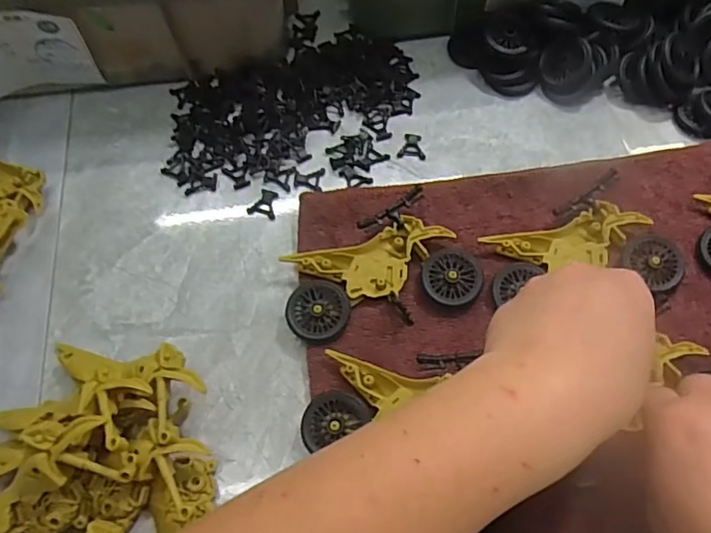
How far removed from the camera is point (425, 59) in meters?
0.448

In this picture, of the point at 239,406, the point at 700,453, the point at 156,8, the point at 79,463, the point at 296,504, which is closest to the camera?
the point at 296,504

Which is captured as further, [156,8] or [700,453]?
[156,8]

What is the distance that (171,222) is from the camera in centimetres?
39.0

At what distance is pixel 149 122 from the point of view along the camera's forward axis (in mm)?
429

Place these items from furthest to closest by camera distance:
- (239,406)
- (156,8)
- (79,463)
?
1. (156,8)
2. (239,406)
3. (79,463)

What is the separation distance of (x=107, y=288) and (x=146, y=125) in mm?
132

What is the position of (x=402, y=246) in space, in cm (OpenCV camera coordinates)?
(3.0, -1.3, 35.8)

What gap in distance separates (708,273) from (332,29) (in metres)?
0.335

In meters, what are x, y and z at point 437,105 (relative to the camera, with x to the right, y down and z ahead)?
(0.063, -0.122, 0.427)

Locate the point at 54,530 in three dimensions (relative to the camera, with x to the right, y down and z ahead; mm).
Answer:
(-149, 131, 288)

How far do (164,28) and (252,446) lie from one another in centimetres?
28.6

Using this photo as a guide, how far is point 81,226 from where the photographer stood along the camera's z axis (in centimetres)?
39.6

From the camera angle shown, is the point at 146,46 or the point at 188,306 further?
the point at 146,46

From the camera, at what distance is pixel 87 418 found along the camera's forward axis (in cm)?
28.1

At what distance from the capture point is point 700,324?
327 millimetres

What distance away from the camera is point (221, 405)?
333 mm

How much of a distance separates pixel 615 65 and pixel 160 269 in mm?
356

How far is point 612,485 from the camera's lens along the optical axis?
0.288 metres

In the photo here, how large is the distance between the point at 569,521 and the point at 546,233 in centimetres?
16.9

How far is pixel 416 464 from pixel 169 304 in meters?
0.221

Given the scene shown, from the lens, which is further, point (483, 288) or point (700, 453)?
point (483, 288)

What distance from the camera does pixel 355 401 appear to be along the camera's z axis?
315 millimetres
